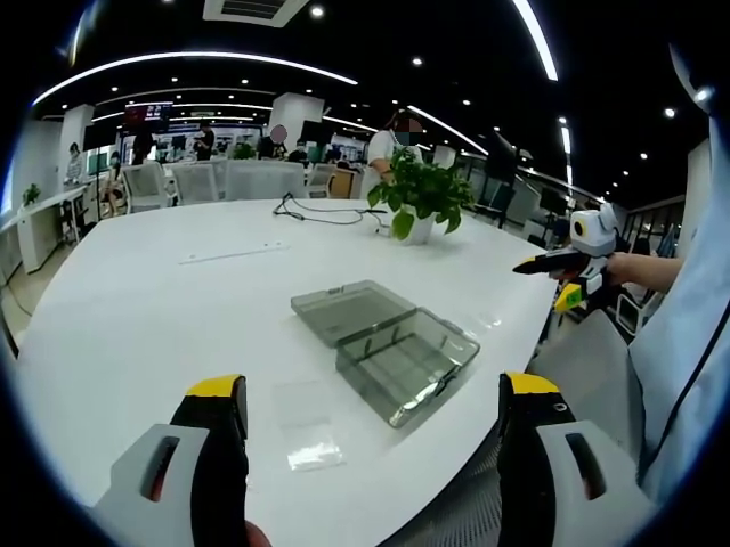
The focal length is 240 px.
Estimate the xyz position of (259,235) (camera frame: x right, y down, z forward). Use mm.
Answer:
(-319, -105, 631)

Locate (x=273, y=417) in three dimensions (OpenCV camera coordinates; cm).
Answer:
(-10.0, 14.8, 19.8)

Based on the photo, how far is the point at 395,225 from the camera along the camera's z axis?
75.1cm

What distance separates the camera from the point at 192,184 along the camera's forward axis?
132.6cm

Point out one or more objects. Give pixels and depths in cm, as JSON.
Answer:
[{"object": "box", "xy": [388, 343], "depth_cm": 33.5}]

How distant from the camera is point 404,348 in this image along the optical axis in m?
0.338

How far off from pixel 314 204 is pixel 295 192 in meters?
0.198

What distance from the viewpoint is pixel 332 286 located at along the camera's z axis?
459 millimetres

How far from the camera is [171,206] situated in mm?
1347

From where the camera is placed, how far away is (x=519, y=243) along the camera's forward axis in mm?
1406

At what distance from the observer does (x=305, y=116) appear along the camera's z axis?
14.615 feet

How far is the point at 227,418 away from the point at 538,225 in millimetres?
6050

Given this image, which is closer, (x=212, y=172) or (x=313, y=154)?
(x=212, y=172)

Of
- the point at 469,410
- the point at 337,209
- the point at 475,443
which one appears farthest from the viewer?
the point at 337,209

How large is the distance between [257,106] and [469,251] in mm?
6123

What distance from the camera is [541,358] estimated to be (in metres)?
0.338

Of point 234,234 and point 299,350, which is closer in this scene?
point 299,350

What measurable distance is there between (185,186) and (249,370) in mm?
1842
